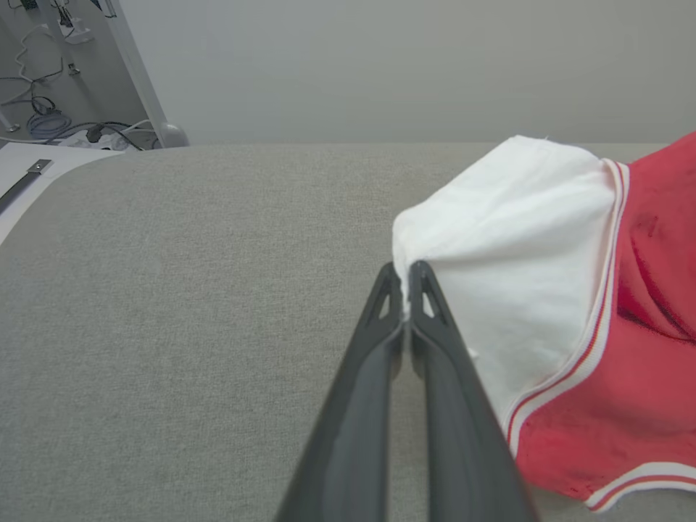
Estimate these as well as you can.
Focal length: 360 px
| lens-to-spot at (162, 438) distance | 24.6 cm |
| the spot at (40, 502) distance to camera | 22.8 cm |
| distance camera to the spot at (238, 283) | 31.0 cm |
| nearest to cam (the spot at (241, 471)|the spot at (333, 191)) | the spot at (241, 471) |
| closest to lens, the spot at (166, 458) or the spot at (212, 192) | the spot at (166, 458) |
| distance the spot at (212, 192) to the spot at (162, 438) | 23.4 cm |
